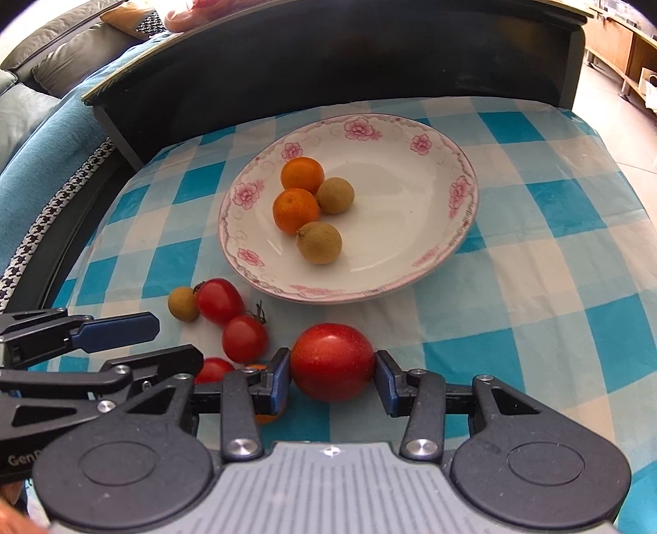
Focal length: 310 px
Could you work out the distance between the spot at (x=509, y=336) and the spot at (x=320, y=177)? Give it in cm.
17.0 centimetres
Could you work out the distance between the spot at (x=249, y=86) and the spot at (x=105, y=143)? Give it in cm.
29.4 centimetres
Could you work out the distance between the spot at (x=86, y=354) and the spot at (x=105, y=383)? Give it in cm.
18.9 centimetres
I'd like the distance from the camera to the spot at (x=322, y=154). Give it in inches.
9.9 inches
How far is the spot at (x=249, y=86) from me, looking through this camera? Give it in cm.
29.4 centimetres
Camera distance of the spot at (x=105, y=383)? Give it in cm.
9.2 centimetres
